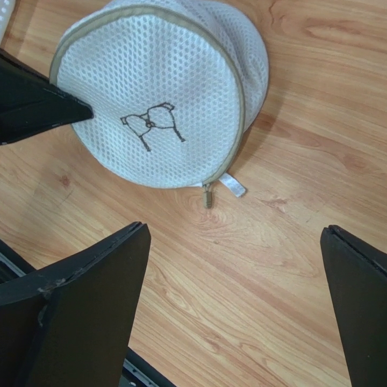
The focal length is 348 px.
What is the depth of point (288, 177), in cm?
30.6
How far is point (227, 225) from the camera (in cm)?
32.6
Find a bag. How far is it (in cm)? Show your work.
Location: (153, 105)
Edge pixels: (50, 68), (258, 113)
Apparent size = sqrt((258 - 50)**2 + (113 - 68)**2) = 213 px
Real size ~ 17.3 cm
Depth = focal length * real size / apparent size = 348 * 17.3 / 213 = 28.3 cm
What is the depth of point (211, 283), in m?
0.328
